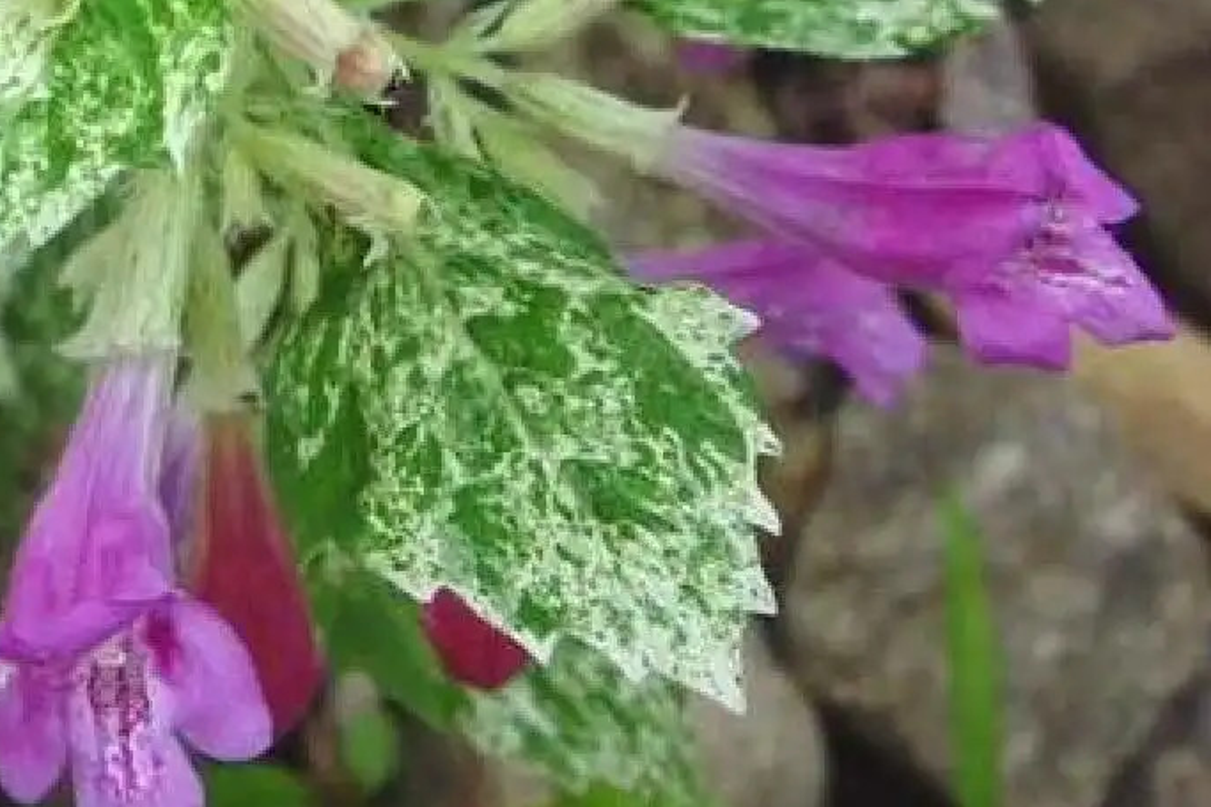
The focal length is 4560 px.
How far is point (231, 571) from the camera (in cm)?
26.5
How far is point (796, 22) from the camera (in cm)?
28.3
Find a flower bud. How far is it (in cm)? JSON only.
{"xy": [311, 25], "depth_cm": 23.5}
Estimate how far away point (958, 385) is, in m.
0.390
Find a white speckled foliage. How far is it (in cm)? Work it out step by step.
Position in the image: (525, 431)
Edge pixels: (334, 256), (743, 618)
Apparent size = sqrt((743 - 334)**2 + (618 - 256)**2) = 546 px
True size ~ 3.0 cm
Depth = focal length * true size / apparent size = 4560 * 3.0 / 546 = 25.1 cm
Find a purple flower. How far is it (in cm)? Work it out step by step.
Position in the image: (951, 227)
Edge pixels: (667, 142), (1160, 298)
Apparent size = sqrt((1160 - 667)**2 + (298 - 142)**2) = 517 px
True size ~ 3.0 cm
Depth = focal length * true size / apparent size = 4560 * 3.0 / 517 = 26.5 cm
